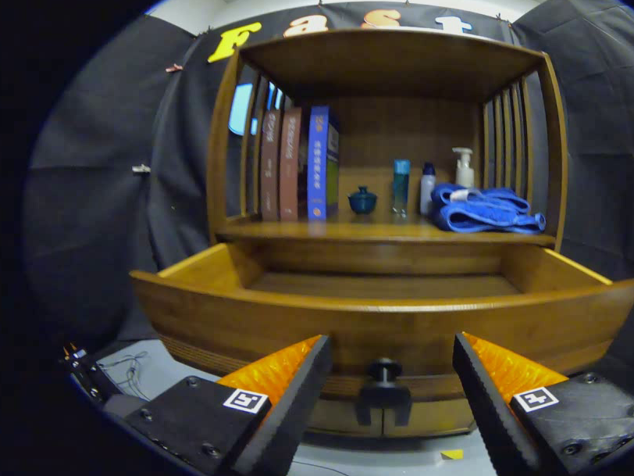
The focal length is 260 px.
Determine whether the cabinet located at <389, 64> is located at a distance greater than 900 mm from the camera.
no
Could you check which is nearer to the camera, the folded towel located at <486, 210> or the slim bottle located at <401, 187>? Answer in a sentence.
The closer one is the folded towel.
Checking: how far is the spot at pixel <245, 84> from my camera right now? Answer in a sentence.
It's 971 mm away.
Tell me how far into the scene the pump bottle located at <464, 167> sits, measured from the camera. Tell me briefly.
Maybe 496 mm.
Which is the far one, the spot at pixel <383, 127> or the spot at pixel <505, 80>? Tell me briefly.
the spot at pixel <383, 127>
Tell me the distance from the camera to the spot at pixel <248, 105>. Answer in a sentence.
The camera is 457 mm from the spot at pixel <248, 105>.
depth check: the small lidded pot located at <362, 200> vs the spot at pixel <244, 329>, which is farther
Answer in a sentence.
The small lidded pot located at <362, 200>, it's more distant.
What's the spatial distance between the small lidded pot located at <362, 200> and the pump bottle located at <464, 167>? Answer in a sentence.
I'd say 257 mm.
